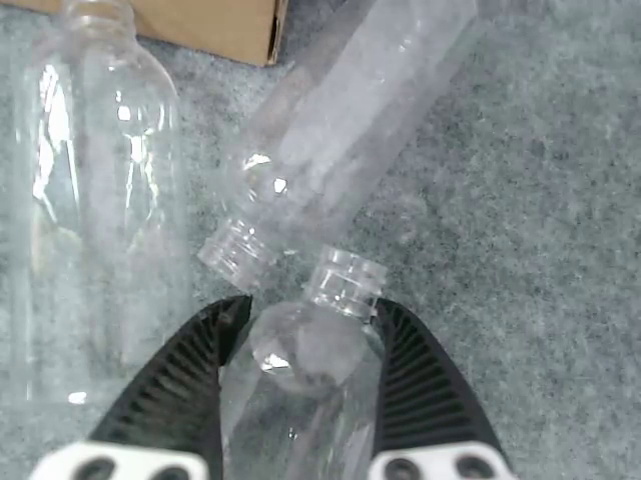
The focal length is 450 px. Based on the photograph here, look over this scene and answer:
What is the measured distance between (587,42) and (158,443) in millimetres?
211

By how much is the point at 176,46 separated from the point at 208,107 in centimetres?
2.4

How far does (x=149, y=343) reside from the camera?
5.46 inches

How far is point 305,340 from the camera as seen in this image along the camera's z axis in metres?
0.13

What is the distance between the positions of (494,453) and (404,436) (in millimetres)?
16

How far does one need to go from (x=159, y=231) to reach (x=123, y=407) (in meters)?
0.07

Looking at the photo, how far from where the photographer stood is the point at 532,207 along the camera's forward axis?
172mm

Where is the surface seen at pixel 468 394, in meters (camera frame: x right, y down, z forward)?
(0.028, 0.031, 0.091)

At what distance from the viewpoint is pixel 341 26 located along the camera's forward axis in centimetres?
16.5

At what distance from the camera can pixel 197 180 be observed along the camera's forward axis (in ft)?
0.49

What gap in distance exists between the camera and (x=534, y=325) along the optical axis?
16.4cm

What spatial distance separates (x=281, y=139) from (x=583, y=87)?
0.13 meters

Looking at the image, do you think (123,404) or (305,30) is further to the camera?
(305,30)

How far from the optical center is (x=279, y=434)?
0.14 meters

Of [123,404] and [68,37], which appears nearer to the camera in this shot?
[123,404]

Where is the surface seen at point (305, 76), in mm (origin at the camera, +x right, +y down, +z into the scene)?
(-8, -57, 158)

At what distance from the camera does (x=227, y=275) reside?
0.14 meters

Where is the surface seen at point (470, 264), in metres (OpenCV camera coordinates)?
(0.051, 0.009, 0.163)

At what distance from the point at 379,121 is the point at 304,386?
0.296ft

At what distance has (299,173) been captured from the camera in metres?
0.15

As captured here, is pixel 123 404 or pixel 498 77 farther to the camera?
pixel 498 77
